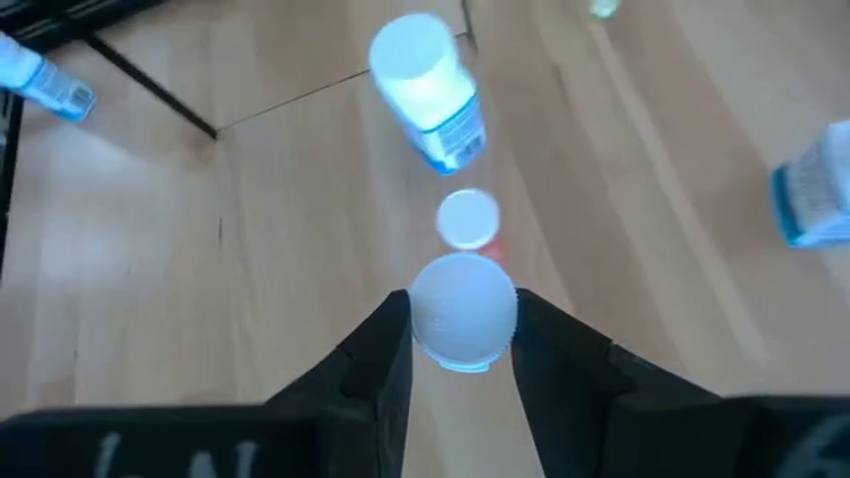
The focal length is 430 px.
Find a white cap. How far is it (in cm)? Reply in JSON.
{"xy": [461, 290], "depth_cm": 10.2}
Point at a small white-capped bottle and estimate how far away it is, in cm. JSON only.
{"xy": [423, 80], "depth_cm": 19.2}
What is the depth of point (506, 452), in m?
0.213
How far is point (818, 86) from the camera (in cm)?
27.3
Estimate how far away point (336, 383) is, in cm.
6.1
